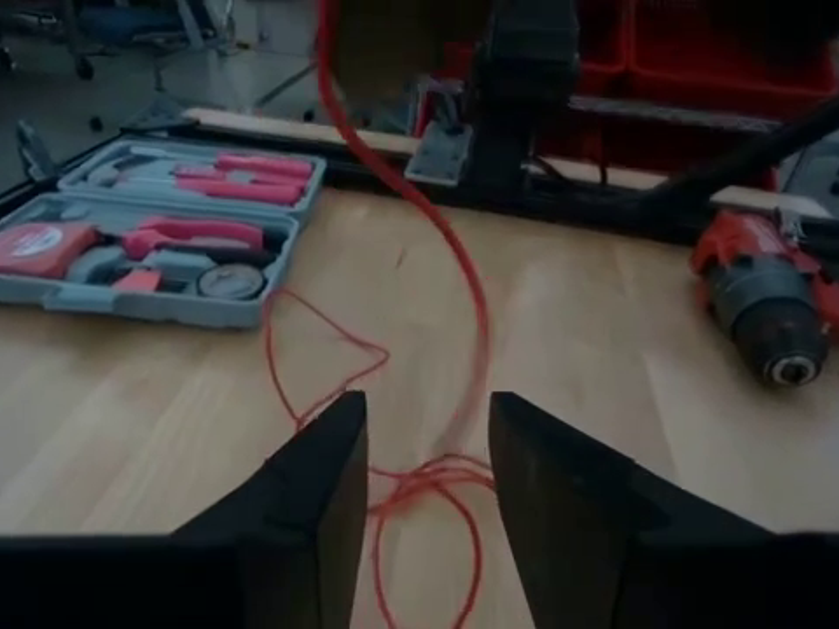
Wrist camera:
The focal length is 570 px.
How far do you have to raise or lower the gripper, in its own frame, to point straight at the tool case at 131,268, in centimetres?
4.2 cm down
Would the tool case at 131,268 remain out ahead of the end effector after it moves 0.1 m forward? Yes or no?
yes
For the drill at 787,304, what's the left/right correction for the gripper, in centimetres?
24.0 cm right
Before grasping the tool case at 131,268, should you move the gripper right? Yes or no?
no
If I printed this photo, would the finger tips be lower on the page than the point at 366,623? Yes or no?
no
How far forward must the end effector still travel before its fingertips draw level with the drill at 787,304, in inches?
9.1 in
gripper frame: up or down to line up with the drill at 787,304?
down
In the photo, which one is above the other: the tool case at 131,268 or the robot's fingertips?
the tool case at 131,268
